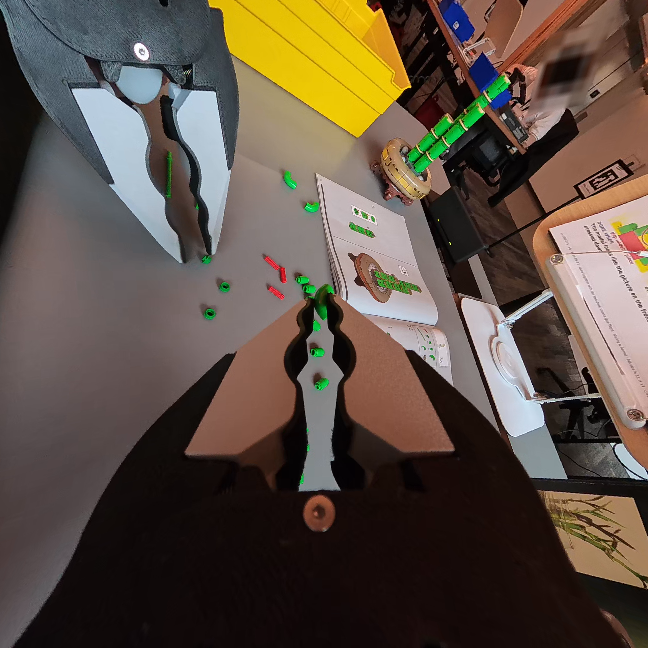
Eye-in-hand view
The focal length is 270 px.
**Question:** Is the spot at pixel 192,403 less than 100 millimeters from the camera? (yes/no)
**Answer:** Yes.

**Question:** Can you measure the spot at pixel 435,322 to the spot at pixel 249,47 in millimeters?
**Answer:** 424 millimeters.

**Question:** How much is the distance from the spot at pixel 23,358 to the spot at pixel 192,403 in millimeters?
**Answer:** 135 millimeters.

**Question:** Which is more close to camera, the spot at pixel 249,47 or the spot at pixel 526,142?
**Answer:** The spot at pixel 249,47.

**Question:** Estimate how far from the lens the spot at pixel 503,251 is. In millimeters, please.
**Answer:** 3339 millimeters.

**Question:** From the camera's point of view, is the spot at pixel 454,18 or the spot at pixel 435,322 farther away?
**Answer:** The spot at pixel 454,18.

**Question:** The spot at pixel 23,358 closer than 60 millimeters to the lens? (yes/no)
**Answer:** No.

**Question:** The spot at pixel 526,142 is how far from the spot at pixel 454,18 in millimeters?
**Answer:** 1073 millimeters.

